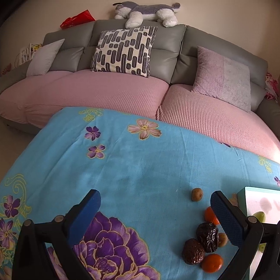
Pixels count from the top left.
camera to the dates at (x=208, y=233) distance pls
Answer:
14.7 cm, roughly.
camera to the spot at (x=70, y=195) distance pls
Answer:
19.9 cm, roughly.
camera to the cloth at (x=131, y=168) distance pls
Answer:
26.2 cm, roughly.
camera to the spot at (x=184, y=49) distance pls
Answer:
79.4 cm, roughly.
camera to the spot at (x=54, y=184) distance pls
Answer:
20.7 cm, roughly.
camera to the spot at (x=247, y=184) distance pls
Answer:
24.7 cm, roughly.
